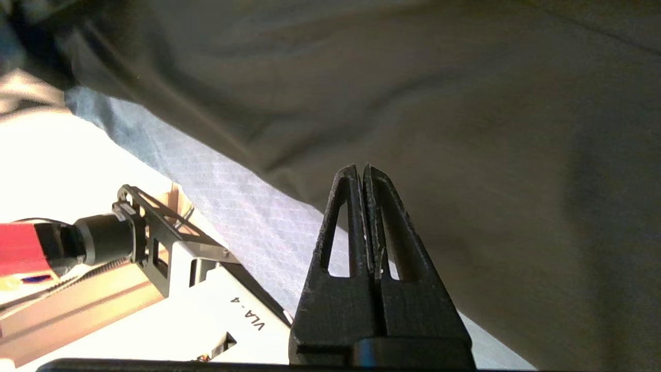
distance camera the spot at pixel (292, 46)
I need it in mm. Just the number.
165
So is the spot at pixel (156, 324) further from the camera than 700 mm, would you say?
no
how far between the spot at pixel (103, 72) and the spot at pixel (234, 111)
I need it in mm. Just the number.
197
